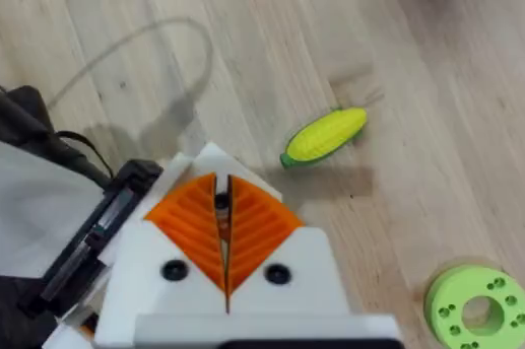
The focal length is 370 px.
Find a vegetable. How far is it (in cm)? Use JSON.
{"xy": [326, 136], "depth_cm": 34.8}
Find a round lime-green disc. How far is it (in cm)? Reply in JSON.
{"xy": [470, 310], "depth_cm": 36.6}
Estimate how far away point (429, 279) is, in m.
0.370
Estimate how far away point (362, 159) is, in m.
0.375
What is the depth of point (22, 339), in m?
1.355
